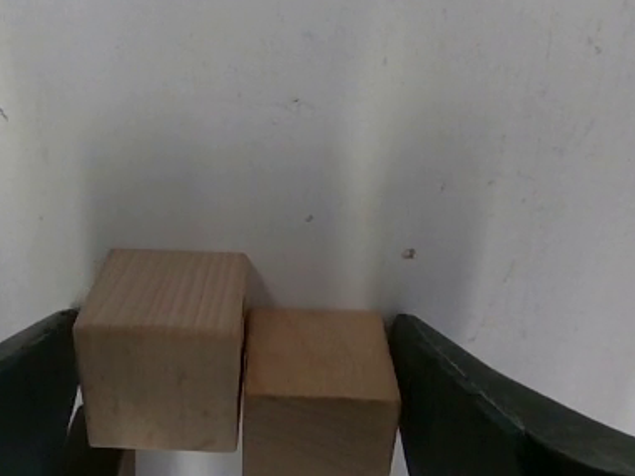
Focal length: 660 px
How far is pixel (620, 19) from pixel (599, 448)? Answer in inches. Return JSON.
Answer:
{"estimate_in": 3}
How far is pixel (517, 319) from pixel (66, 84)? Answer in inches. Return JSON.
Answer:
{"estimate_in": 4}
How far is pixel (557, 161) from pixel (500, 263)? Answer in inches. Return JSON.
Answer:
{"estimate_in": 1}
Find the depth of pixel (557, 161). Answer in inches. Return JSON.
Answer:
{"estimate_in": 5}
Where along the depth axis is pixel (517, 319), counting from the camera? Answer in inches. Return JSON.
Answer:
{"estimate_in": 6}
Depth reading at pixel (620, 19)? Answer in inches. Return JSON.
Answer:
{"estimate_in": 5}
What's the distance from my viewpoint to pixel (66, 84)? Answer in inches. Return JSON.
Answer:
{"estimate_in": 5}
Which is further into the scene, pixel (284, 52) or pixel (500, 263)? Return JSON.
Answer:
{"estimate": "pixel (500, 263)"}
